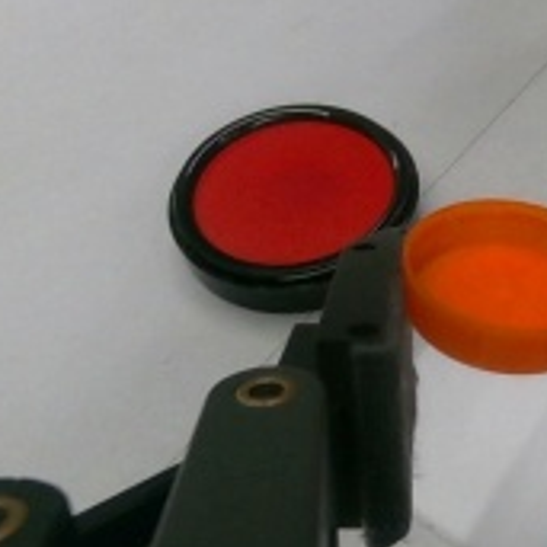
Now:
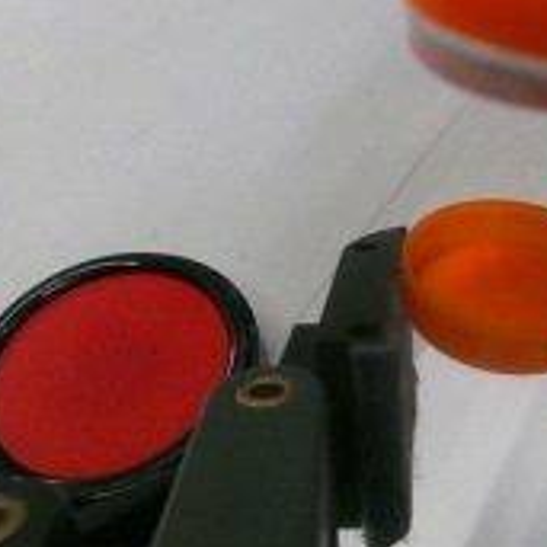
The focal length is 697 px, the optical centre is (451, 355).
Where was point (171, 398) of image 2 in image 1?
[347, 215]
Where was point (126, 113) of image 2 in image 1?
[291, 10]
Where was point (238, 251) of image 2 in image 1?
[391, 121]
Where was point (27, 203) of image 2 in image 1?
[210, 74]
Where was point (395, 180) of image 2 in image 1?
[527, 75]
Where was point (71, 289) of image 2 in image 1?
[260, 132]
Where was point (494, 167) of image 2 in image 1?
out of view
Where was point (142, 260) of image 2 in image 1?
[319, 113]
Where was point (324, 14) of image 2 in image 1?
out of view
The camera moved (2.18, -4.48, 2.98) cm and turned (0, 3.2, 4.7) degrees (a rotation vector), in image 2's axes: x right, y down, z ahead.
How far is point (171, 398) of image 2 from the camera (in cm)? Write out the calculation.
Match in image 1: (347, 215)
Lens distortion: small
Corrected for the turn = (347, 215) rotated by (0, -3.2, -4.7) degrees = (296, 224)
Disparity in y = 224 − 398 = -174 px
Pixels from centre = 224 − 355 = -131 px
Depth = (focal length × move down − pixels from centre × move ahead) / disparity = (697 × (-4.48) − (-131) × 2.98) / (-174) = (-3122.56 − (-390.38)) / (-174) = -2732.18 / (-174) = 15.7 cm
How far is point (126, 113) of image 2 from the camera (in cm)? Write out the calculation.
Match in image 1: (291, 10)
Lens distortion: small
Corrected for the turn = (291, 10) rotated by (0, -3.2, -4.7) degrees = (221, 21)
Disparity in x = 221 − 126 = 95 px
Pixels from centre = 221 − 451 = -230 px
Depth = (focal length × move right − pixels from centre × move ahead) / disparity = (697 × 2.18 − (-230) × 2.98) / 95 = (1519.46 − (-685.4)) / 95 = 2204.86 / 95 = 23.2 cm
